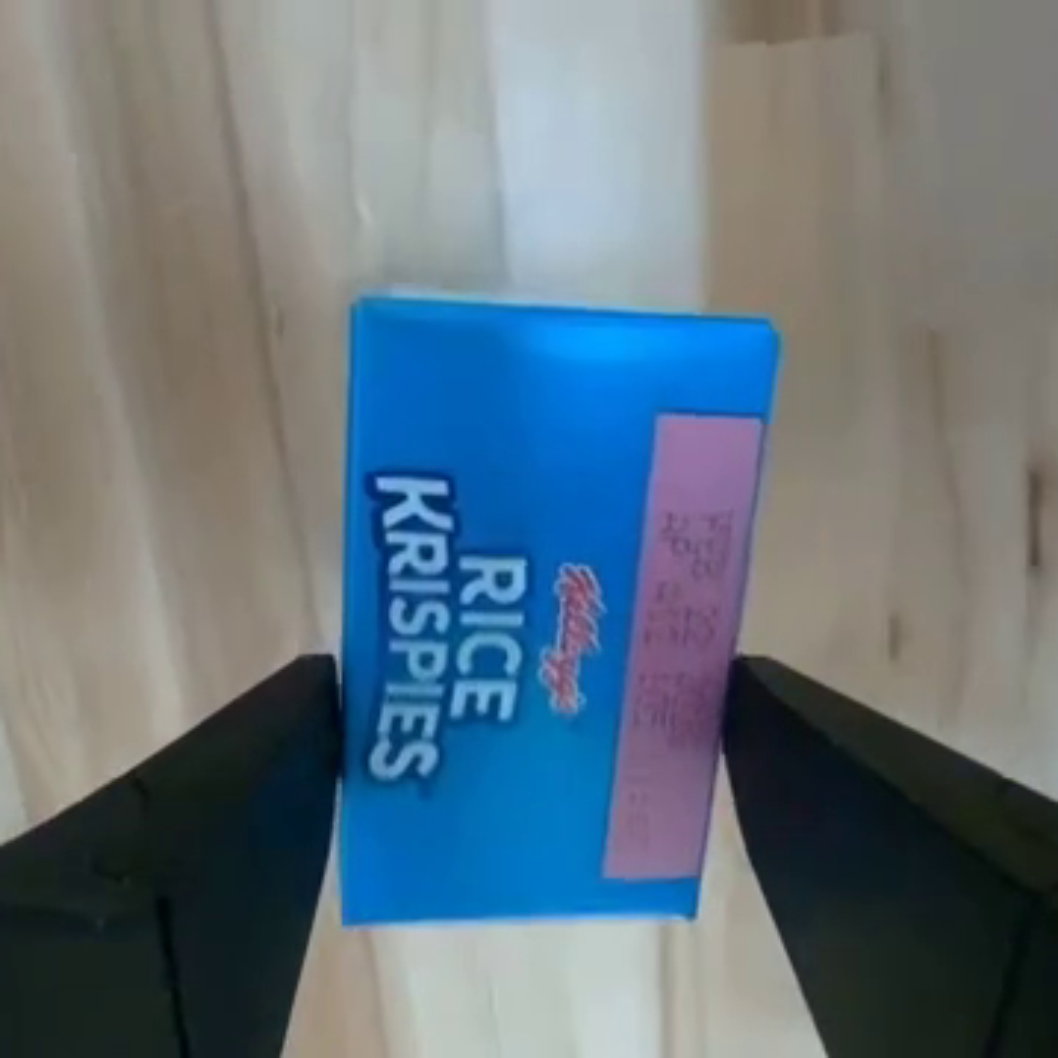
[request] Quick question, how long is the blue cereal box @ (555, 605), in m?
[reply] 0.069 m
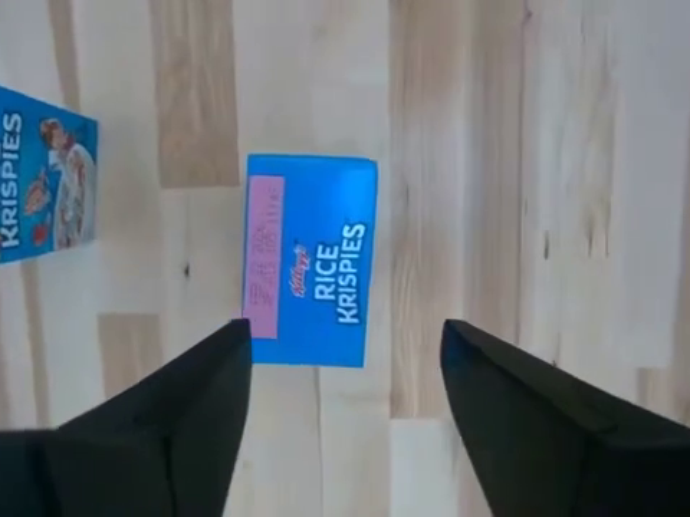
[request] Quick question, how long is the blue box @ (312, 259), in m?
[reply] 0.070 m
